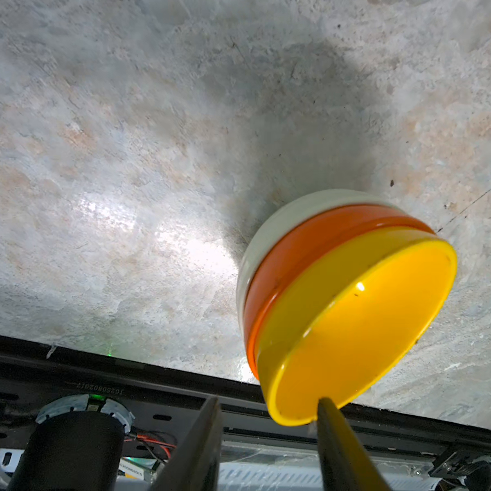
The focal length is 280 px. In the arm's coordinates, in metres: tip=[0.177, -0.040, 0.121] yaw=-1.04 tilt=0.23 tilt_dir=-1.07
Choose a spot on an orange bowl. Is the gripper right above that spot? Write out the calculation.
Orange bowl: pixel (341, 224)
Spot straight below the gripper: (248, 343)
Gap right in the image ≈ 0.042 m
Gap up in the image ≈ 0.045 m
Image right, in the arm's axes = (cos(yaw), sin(yaw)) = (cos(-1.04), sin(-1.04)) = (0.506, -0.862)
Image up, in the arm's axes = (-sin(yaw), cos(yaw)) = (0.862, 0.506)
Move = gap right * image right + gap up * image up = 0.042 * (0.506, -0.862) + 0.045 * (0.862, 0.506) = (0.060, -0.013) m
Target = tip + move = (0.177, -0.040) + (0.060, -0.013) = (0.237, -0.053) m
Length of the move = sqrt(0.060^2 + (-0.013)^2) = 0.061 m
Lined up (within 0.02 m)? 0.061 >= 0.02, so no
